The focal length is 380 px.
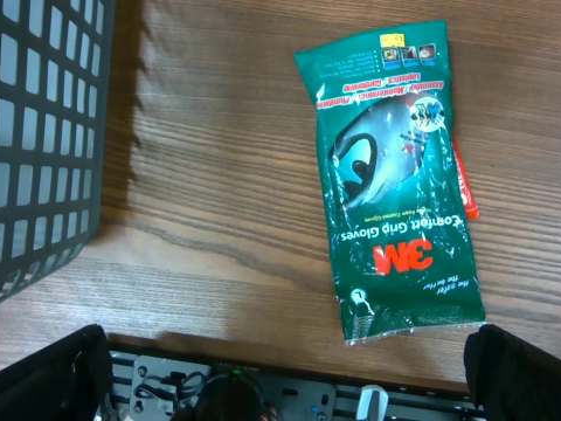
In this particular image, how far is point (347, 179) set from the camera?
0.36 meters

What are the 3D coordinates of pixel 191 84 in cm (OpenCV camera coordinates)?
(-8.9, -12.5, 38.2)

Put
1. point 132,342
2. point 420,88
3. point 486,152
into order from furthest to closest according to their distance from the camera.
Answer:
1. point 132,342
2. point 486,152
3. point 420,88

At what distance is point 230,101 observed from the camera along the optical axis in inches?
14.99

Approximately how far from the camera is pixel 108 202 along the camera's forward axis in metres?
0.39

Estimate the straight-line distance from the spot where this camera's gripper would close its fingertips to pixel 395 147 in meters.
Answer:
0.29

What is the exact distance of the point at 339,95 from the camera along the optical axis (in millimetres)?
342

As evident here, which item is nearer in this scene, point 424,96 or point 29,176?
point 29,176

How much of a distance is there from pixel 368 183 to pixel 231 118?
0.490 feet

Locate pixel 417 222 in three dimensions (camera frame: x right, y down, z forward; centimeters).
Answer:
(13.2, 1.2, 35.8)

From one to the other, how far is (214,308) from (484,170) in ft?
1.01

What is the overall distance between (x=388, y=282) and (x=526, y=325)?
15.5cm

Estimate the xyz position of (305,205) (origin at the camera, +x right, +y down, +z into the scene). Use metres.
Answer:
(0.026, -0.005, 0.383)

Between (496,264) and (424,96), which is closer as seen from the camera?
(424,96)

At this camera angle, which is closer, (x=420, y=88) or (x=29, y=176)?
(x=29, y=176)

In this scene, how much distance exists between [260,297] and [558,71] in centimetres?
37.4

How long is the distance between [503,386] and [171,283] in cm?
35.3

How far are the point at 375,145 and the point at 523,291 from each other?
21.7 cm

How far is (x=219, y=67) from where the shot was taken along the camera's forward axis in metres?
0.38

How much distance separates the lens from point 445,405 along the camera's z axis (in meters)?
0.37

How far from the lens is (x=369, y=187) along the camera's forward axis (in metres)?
0.36

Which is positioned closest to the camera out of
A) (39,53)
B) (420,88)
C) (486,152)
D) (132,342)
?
(39,53)

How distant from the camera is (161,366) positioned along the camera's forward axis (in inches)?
14.77

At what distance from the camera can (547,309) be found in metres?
0.38

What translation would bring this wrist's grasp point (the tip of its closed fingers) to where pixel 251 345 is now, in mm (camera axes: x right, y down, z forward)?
(-32, 106, 299)

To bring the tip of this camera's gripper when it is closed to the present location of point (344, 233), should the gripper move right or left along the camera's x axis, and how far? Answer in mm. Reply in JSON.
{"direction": "right", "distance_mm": 60}

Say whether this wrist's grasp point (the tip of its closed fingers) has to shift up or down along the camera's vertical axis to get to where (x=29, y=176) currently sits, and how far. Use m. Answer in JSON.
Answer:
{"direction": "up", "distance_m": 0.057}
